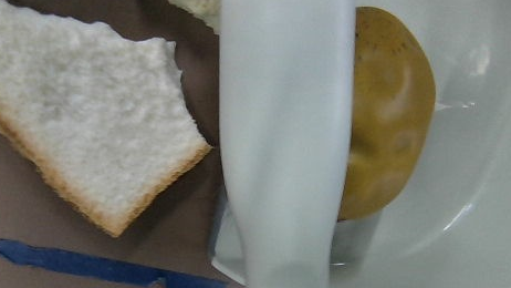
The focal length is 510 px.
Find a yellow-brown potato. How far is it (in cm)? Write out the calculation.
Location: (395, 84)
Edges: (382, 207), (398, 20)
Apparent size = √((398 − 382)² + (207 − 20)²) = 188 px
Real size ≈ 8.0 cm
Depth = focal length × real size ÷ apparent size = 510 × 8.0 ÷ 188 = 21.7 cm
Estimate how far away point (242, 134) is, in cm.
14.6
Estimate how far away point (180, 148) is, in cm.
21.3
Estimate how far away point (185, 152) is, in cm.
21.4
